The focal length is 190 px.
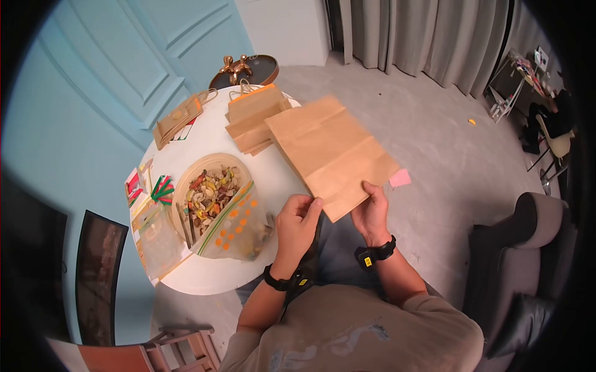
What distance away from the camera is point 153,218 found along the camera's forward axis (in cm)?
56.6

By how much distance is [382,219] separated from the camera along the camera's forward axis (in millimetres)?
358

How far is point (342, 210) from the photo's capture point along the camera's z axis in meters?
0.377

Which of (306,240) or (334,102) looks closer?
(306,240)

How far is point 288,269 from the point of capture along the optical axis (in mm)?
353

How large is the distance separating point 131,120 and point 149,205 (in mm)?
567

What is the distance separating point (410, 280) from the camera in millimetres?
339

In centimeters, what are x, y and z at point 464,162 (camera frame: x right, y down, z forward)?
(142.7, -15.6, 106.8)

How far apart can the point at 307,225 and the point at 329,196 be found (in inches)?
2.99

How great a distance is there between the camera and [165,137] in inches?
29.57

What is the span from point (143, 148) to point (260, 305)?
104.9 cm

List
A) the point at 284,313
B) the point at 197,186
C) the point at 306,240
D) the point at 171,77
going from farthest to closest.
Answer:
1. the point at 171,77
2. the point at 197,186
3. the point at 284,313
4. the point at 306,240

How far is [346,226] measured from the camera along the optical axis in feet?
1.780

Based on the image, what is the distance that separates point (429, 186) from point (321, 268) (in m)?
0.928

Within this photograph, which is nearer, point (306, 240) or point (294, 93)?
point (306, 240)

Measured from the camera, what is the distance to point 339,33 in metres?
1.516

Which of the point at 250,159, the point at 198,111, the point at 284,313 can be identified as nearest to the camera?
the point at 284,313

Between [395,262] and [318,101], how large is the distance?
0.428 meters

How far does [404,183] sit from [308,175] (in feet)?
3.052

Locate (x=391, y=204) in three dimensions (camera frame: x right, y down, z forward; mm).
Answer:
(599, 139, 1026)

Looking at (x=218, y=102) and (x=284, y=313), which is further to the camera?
(x=218, y=102)

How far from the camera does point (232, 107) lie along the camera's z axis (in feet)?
2.202

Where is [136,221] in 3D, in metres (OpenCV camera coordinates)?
(-0.665, 0.175, 0.608)
